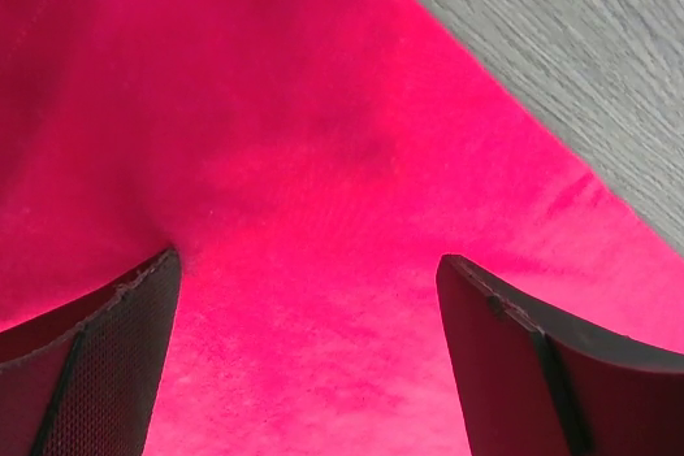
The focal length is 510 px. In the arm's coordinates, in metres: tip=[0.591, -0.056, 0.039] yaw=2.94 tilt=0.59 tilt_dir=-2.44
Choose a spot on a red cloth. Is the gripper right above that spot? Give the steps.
Red cloth: at (150, 65)
Where the gripper would land: (293, 235)
Offset right in the picture: about -0.037 m
Offset up in the picture: about 0.055 m
Picture right, in the arm's axes = (cos(yaw), sin(yaw)) = (cos(2.94), sin(2.94)) = (-0.980, 0.200)
Picture up, in the arm's axes = (-sin(yaw), cos(yaw)) = (-0.200, -0.980)
Move = offset right * picture right + offset up * picture up = -0.037 * (-0.980, 0.200) + 0.055 * (-0.200, -0.980) = (0.025, -0.061) m
Goal = tip + move = (0.591, -0.056) + (0.025, -0.061) = (0.616, -0.117) m
Length of the move = sqrt(0.025^2 + (-0.061)^2) = 0.066 m
Lined up (within 0.02 m)? 0.066 >= 0.02, so no
